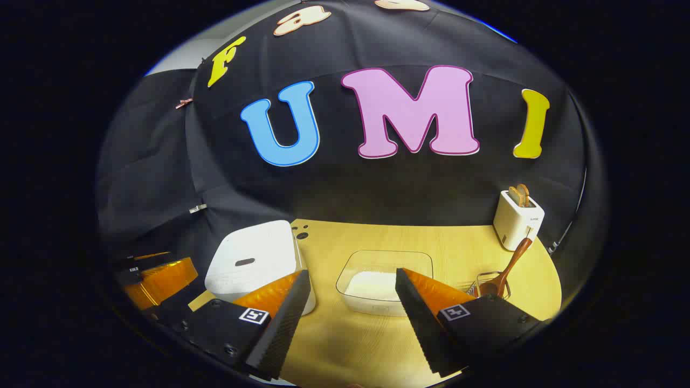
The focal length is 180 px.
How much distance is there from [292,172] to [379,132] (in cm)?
36.1

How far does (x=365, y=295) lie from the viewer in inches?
14.26

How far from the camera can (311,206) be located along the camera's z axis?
732 mm

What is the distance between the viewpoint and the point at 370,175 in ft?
1.825

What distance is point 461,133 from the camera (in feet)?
1.227

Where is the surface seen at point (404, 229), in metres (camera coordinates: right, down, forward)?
(0.230, 0.138, 0.646)

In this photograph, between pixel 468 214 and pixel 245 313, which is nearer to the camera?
pixel 245 313

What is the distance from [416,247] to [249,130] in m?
0.747

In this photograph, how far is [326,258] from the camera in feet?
1.836

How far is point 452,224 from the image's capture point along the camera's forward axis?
582 millimetres

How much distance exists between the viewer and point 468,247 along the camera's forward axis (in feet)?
1.528

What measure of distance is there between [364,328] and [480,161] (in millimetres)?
618

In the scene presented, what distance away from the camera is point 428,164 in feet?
1.560

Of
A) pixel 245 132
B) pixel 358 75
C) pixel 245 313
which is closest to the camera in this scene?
pixel 245 313

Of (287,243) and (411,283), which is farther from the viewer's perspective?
(287,243)

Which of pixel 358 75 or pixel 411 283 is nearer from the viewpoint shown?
pixel 411 283

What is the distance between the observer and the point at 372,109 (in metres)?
0.412

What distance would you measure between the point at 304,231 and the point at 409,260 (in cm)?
50.6

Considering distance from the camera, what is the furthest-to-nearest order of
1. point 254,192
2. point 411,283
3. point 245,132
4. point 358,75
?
point 254,192
point 245,132
point 358,75
point 411,283

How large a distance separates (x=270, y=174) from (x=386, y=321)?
0.669 metres

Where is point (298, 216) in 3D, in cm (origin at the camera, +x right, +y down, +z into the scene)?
(-22.7, 9.7, 80.0)

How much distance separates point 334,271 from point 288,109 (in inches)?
23.83

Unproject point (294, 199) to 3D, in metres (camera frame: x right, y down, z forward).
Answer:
(-0.224, 0.003, 0.724)
